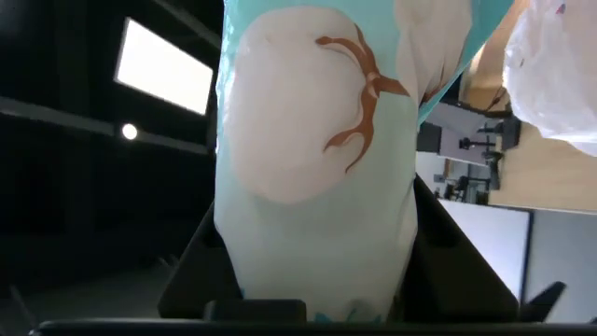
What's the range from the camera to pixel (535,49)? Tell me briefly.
About 434mm.
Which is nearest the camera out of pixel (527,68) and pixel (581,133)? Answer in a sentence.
It looks like pixel (581,133) is nearer.
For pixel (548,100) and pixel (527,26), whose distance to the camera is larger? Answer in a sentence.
Pixel (527,26) is deeper.
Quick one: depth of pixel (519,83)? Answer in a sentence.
It's about 432mm away.
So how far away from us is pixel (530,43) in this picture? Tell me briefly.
Depth: 446mm.
